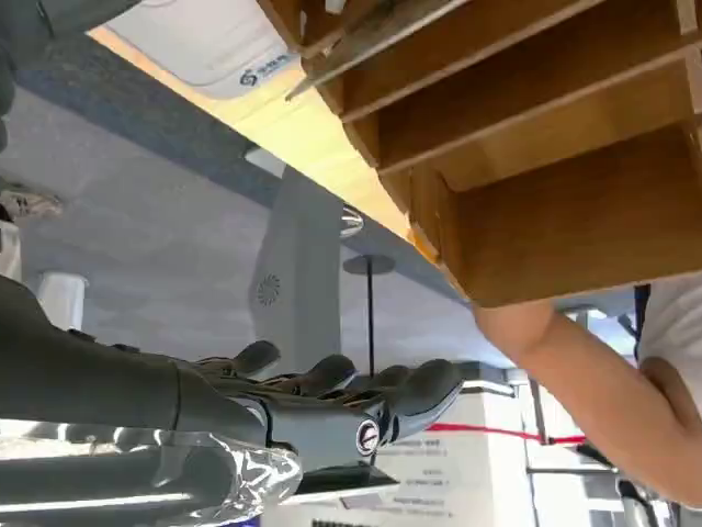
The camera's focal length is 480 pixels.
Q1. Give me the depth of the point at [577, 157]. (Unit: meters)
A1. about 0.220 m

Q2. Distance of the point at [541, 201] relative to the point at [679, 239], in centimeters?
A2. about 5.5 cm

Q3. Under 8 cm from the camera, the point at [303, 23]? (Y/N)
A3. N

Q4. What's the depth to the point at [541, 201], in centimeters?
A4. about 22.3 cm

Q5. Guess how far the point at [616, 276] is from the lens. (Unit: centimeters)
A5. about 19.5 cm

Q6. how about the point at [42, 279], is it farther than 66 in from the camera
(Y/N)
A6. Y

